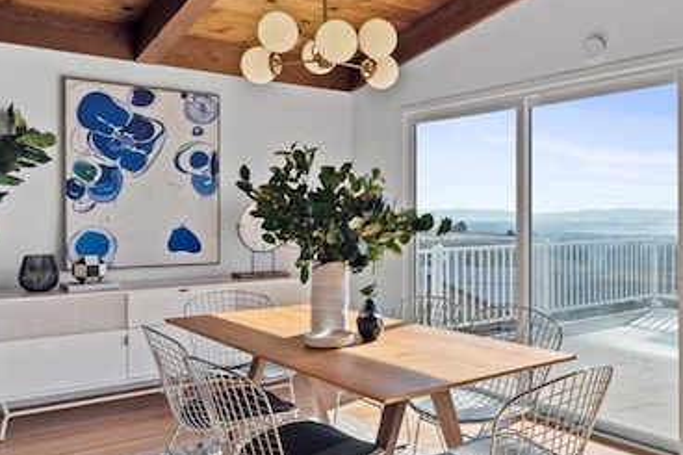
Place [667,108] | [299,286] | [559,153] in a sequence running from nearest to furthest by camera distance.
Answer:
[667,108]
[559,153]
[299,286]

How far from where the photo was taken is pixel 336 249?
262 cm

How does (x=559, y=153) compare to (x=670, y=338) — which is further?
(x=559, y=153)

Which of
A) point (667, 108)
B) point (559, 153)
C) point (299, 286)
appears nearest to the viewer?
point (667, 108)

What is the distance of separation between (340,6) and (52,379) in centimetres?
298

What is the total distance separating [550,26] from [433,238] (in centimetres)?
188

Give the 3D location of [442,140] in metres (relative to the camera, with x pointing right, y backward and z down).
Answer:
(0.79, -4.92, -0.68)

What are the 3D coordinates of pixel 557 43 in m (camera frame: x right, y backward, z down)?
(1.31, -3.79, -1.12)

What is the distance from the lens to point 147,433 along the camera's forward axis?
3.97 metres

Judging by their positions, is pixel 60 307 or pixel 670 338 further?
pixel 60 307

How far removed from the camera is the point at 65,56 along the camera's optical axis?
443cm

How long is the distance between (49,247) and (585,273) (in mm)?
3436

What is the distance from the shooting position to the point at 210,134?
4970mm

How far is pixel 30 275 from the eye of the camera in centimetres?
406

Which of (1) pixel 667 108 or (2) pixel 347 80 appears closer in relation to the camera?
(1) pixel 667 108

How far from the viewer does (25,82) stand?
430 cm

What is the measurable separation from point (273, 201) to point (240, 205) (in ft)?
8.32

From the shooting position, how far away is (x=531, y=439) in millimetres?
2034

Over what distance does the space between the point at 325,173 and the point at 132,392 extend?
252 centimetres

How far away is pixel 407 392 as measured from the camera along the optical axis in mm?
1986

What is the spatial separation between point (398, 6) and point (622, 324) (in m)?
2.60

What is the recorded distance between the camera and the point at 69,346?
4.06 meters

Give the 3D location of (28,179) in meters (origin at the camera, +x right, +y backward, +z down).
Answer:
(-1.98, -4.34, -0.31)
